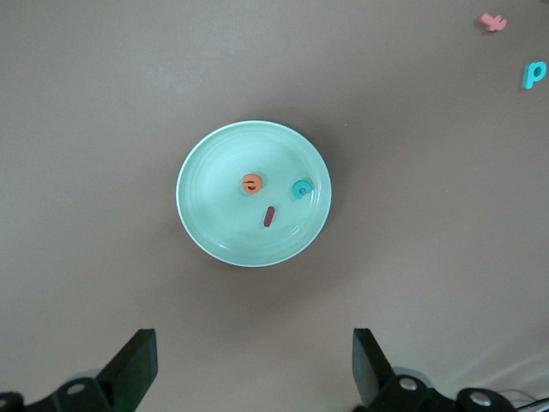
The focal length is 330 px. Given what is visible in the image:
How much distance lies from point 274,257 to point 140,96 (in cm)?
26.6

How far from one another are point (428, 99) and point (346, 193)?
0.162m

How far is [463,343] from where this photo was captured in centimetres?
59.1

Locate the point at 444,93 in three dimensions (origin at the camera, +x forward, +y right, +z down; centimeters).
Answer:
(43.1, 21.9, -15.1)

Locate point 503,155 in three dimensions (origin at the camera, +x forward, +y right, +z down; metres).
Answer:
(0.471, 0.323, -0.077)

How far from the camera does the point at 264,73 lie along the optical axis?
1.307ft

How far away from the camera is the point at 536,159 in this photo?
0.478 meters

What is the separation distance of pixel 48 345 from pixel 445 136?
2.148 feet

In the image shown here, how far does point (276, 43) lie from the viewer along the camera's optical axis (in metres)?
0.388

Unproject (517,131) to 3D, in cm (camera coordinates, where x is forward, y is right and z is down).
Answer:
(46.1, 33.6, -10.9)

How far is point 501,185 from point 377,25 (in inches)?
11.68

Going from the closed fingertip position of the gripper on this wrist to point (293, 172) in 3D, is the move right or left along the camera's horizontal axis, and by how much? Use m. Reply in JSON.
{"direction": "right", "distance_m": 0.032}

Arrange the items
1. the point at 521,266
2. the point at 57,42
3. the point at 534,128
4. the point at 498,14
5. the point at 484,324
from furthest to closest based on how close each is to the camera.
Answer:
the point at 484,324 > the point at 521,266 > the point at 534,128 > the point at 498,14 > the point at 57,42

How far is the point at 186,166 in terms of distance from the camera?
40.3 centimetres

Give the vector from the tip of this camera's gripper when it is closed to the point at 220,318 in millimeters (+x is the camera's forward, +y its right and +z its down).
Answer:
(351, -79, 106)

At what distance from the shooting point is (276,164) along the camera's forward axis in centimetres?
43.5

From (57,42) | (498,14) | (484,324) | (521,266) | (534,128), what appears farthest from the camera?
(484,324)

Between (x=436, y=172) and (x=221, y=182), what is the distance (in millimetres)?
300

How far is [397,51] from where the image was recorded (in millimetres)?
406

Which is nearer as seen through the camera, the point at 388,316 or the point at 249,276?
the point at 249,276

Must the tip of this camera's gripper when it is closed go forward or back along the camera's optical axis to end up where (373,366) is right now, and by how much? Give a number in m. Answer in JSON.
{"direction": "back", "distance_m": 0.047}

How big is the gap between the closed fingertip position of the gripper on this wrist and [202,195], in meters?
0.300

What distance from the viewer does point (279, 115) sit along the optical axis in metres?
0.418

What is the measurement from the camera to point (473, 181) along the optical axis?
1.575 ft

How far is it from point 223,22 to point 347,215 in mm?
292

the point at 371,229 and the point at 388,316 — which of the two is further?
the point at 388,316

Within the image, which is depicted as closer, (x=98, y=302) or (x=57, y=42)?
(x=57, y=42)
